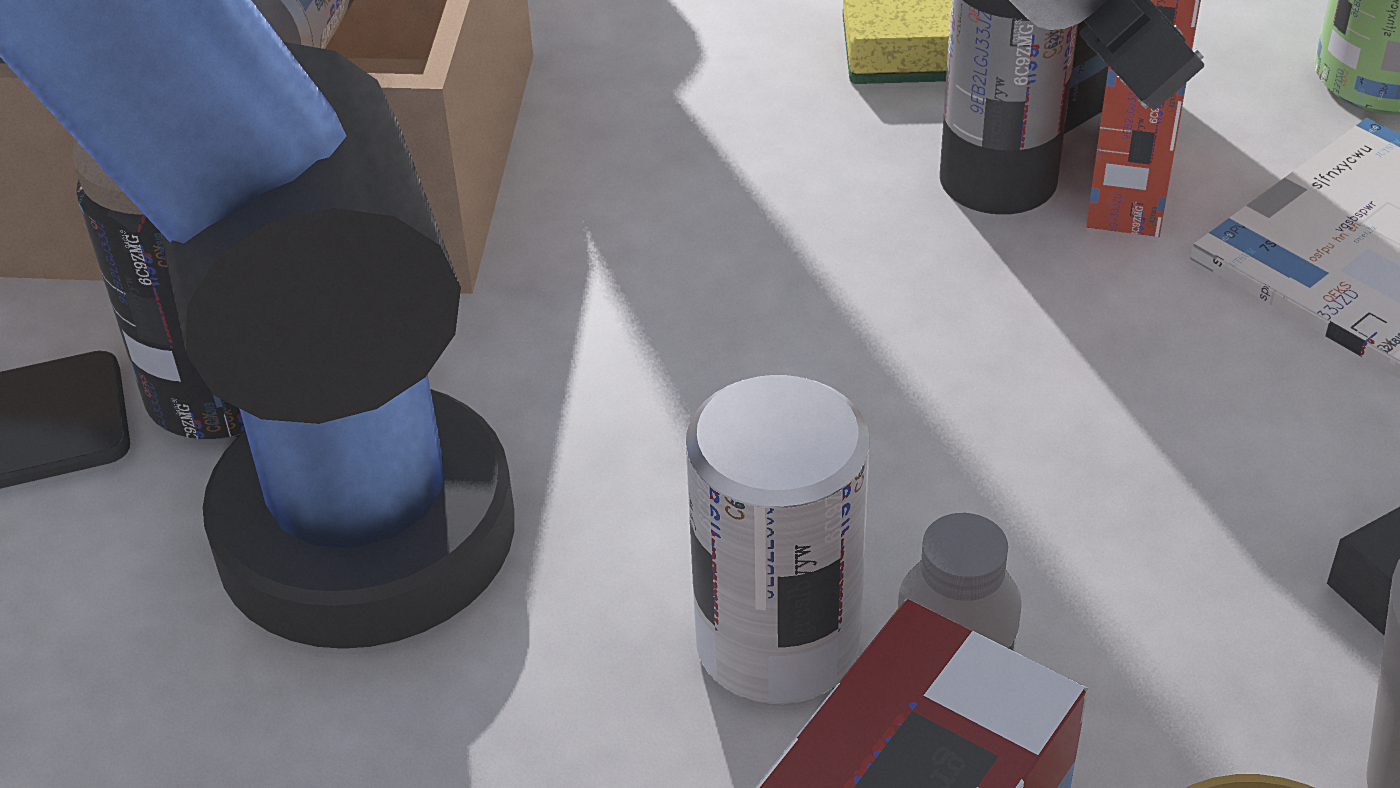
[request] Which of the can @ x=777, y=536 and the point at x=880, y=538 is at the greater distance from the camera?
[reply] the point at x=880, y=538
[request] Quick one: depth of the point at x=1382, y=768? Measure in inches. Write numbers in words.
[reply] twenty-eight inches
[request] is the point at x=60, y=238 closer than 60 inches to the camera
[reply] yes
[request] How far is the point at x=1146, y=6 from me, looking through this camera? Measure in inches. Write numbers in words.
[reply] twenty-eight inches
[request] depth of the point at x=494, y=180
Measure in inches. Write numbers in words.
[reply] thirty-nine inches
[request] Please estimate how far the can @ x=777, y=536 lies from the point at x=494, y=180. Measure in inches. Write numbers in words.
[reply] fourteen inches
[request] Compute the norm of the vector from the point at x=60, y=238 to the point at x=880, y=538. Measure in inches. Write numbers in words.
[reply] seventeen inches
